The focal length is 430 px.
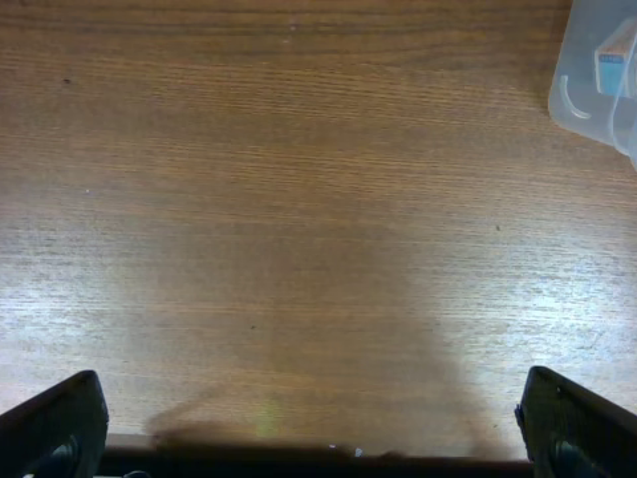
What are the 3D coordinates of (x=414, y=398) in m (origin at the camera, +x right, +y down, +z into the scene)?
(0.076, 0.127, 0.340)

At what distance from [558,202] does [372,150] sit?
0.419ft

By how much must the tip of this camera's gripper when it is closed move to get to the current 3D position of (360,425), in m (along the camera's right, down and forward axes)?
(0.035, 0.118, 0.255)

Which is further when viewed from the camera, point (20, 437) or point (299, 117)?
point (299, 117)

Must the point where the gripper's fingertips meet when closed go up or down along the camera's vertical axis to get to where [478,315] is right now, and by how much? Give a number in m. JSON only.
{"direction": "down", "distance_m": 0.021}

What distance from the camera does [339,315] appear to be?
1.018 ft

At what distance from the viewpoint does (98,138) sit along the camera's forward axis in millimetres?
261

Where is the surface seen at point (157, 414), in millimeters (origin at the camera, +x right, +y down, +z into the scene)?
(-130, 142, 345)

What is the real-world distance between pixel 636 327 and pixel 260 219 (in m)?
0.29

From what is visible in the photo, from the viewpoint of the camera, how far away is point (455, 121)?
25.9 centimetres

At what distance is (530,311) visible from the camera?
31.1 centimetres

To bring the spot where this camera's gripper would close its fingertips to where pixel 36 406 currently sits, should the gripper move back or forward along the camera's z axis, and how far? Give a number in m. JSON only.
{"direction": "back", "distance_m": 0.021}

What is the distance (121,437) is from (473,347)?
0.962ft

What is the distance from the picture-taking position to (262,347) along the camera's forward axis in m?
0.32

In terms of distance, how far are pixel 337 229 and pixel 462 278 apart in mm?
95

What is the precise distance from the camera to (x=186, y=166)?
0.27 m

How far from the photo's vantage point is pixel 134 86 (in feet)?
0.82

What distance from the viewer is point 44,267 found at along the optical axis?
29.4 centimetres

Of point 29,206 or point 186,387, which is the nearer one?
point 29,206

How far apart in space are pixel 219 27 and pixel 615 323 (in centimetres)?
33.7

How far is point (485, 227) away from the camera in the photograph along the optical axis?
0.29 meters

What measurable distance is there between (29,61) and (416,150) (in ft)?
0.76

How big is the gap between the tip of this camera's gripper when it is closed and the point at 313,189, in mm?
191

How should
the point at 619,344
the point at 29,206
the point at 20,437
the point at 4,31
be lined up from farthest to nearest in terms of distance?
the point at 619,344 > the point at 29,206 > the point at 4,31 > the point at 20,437

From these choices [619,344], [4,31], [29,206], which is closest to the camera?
[4,31]

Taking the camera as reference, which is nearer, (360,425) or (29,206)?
(29,206)

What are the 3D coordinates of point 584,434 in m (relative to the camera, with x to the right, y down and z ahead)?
(0.046, 0.034, 0.073)
